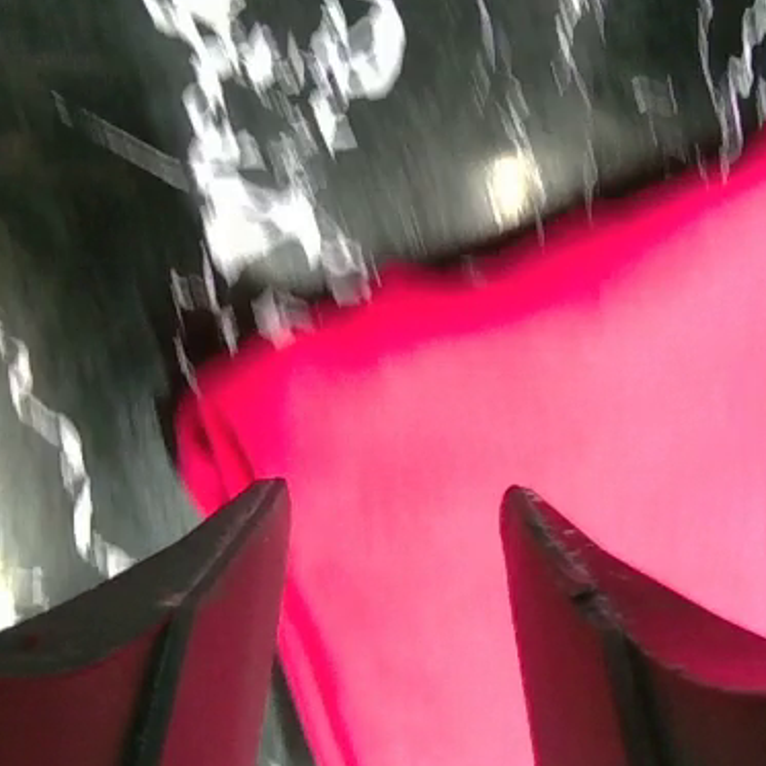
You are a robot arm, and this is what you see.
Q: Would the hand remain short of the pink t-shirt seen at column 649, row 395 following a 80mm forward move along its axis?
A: no
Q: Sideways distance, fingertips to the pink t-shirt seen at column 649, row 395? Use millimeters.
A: It's 69mm to the right.
